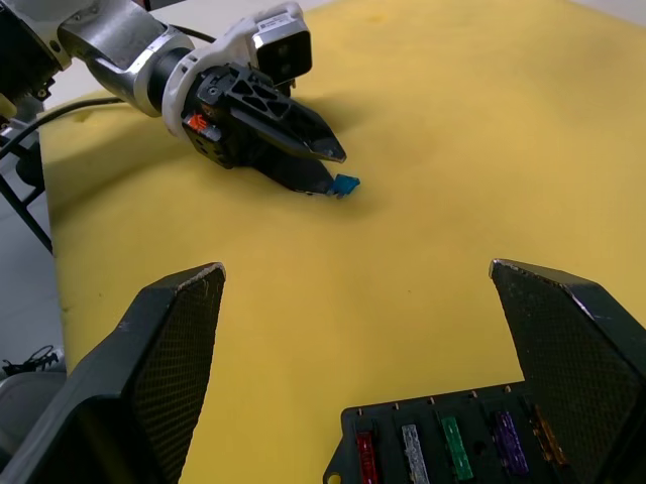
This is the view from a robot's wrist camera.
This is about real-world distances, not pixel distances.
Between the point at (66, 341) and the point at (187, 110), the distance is 0.157 meters.
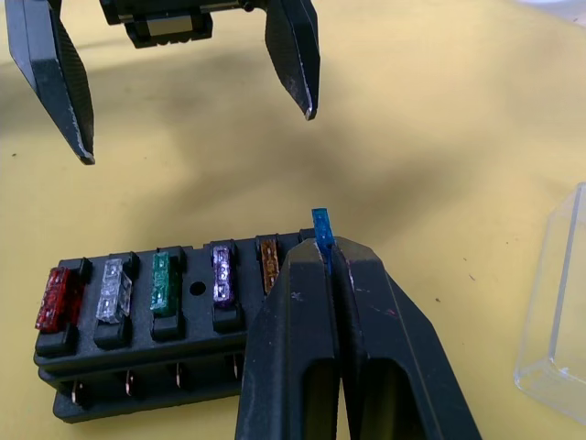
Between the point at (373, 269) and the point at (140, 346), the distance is 0.072 meters.
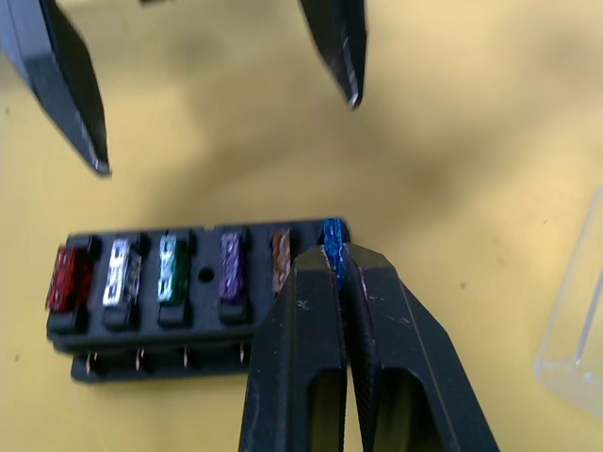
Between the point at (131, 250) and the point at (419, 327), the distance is 0.093 meters.
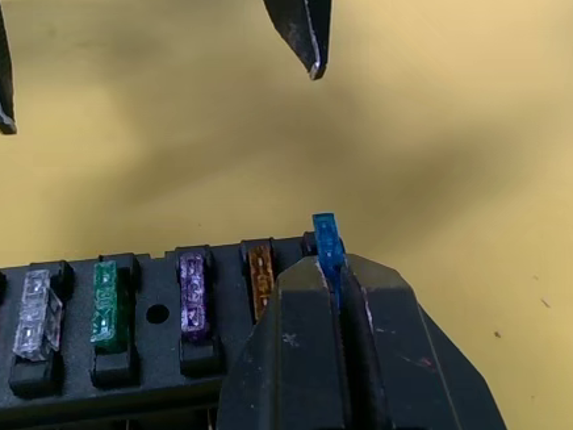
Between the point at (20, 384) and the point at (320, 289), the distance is 0.069 meters.
